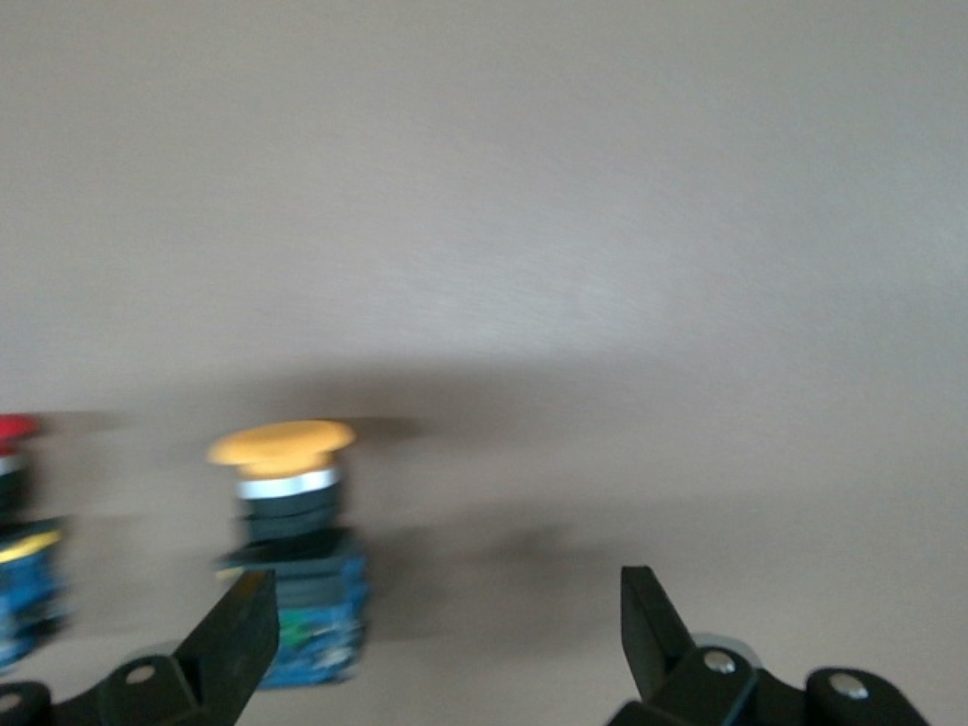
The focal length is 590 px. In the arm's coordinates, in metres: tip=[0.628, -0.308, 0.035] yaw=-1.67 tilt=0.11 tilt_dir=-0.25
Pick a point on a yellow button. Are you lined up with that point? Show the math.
Yellow button: pixel (294, 446)
Going straight down, the gripper lands at: (453, 532)
Gap right in the picture ≈ -0.048 m
Gap up in the picture ≈ 0.035 m
Picture right, in the arm's axes = (cos(yaw), sin(yaw)) = (cos(-1.67), sin(-1.67)) = (-0.099, -0.995)
Picture up, in the arm's axes = (-sin(yaw), cos(yaw)) = (0.995, -0.099)
Move = gap right × picture right + gap up × picture up = -0.048 × (-0.099, -0.995) + 0.035 × (0.995, -0.099) = (0.040, 0.044) m
Target = tip + move = (0.628, -0.308) + (0.040, 0.044) = (0.668, -0.264) m
Distance to move = √(0.040² + 0.044²) = 0.059 m
Lined up (within 0.02 m)? 0.059 ≥ 0.02, so no
